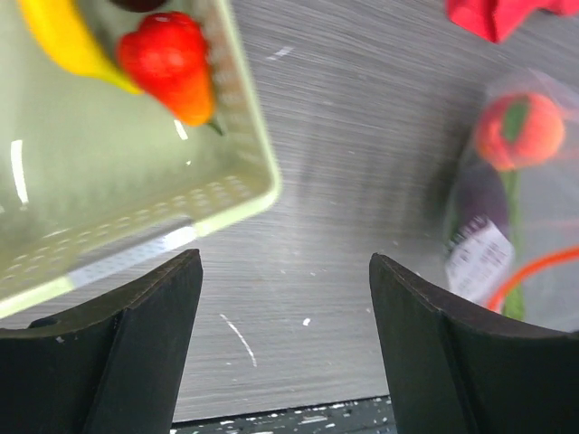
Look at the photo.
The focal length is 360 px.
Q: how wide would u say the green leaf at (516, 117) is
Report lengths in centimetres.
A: 1.8 centimeters
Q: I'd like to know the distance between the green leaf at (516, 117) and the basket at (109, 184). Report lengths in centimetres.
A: 35.1 centimeters
